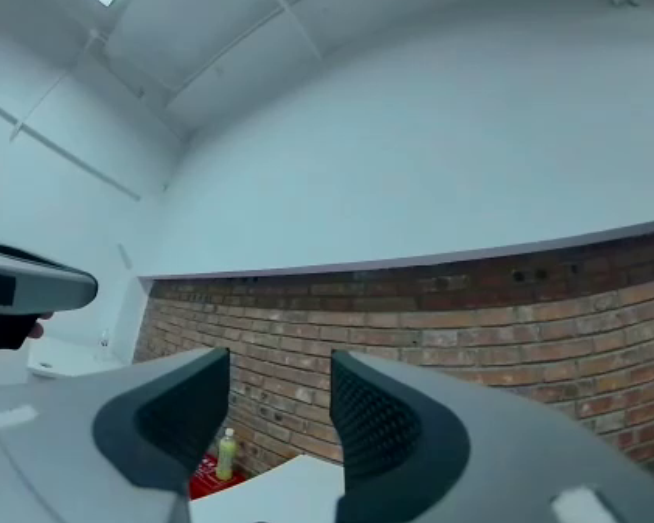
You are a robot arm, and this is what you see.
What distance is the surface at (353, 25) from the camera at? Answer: 119.5 centimeters.
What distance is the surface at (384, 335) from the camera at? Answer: 80.0 centimeters.
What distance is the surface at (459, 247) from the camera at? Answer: 65.4 centimeters.
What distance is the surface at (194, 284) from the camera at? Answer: 137.4 centimeters.
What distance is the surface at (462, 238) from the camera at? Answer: 65.7 centimeters.
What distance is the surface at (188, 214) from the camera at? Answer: 145.6 centimeters.
